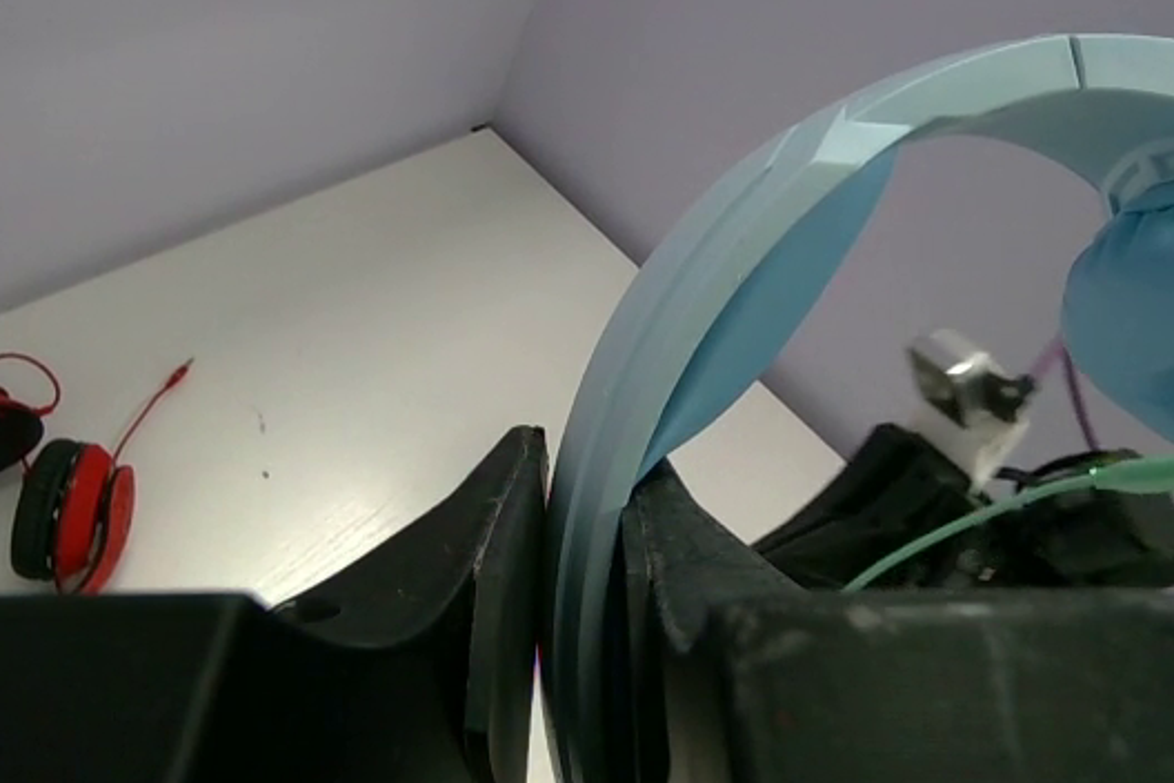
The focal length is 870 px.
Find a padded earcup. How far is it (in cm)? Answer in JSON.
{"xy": [38, 506], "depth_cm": 51.8}
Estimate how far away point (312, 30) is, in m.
0.71
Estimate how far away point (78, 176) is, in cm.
63.4
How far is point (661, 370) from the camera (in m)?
0.11
